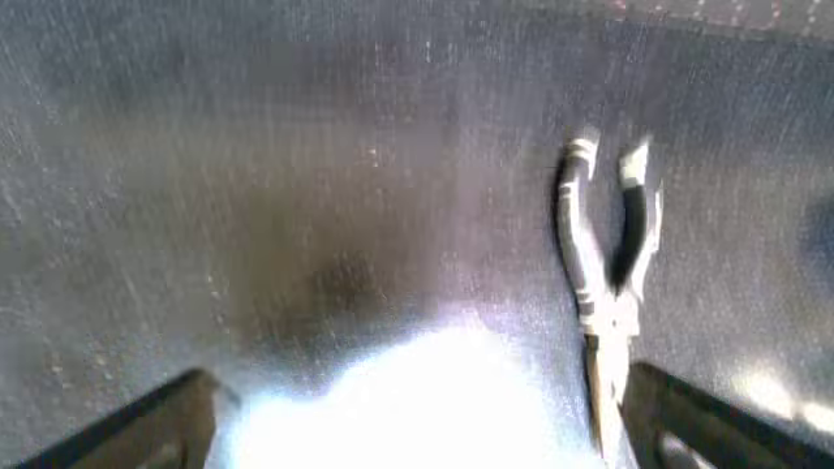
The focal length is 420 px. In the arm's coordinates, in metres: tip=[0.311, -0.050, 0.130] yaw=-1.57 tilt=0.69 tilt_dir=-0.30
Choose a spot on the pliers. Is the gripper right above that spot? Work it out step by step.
Pliers: pixel (606, 284)
Where the gripper would land: (366, 348)
Gap right in the image ≈ 0.133 m
Gap up in the image ≈ 0.037 m
Image right, in the arm's axes = (cos(yaw), sin(yaw)) = (cos(-1.57), sin(-1.57)) = (0.001, -1.000)
Image up, in the arm's axes = (-sin(yaw), cos(yaw)) = (1.000, 0.001)
Move = gap right × image right + gap up × image up = 0.133 × (0.001, -1.000) + 0.037 × (1.000, 0.001) = (0.037, -0.133) m
Goal = tip + move = (0.311, -0.050) + (0.037, -0.133) = (0.348, -0.183) m
Length of the move = √(0.037² + (-0.133)²) = 0.138 m
Lined up (within 0.02 m)? 0.138 ≥ 0.02, so no
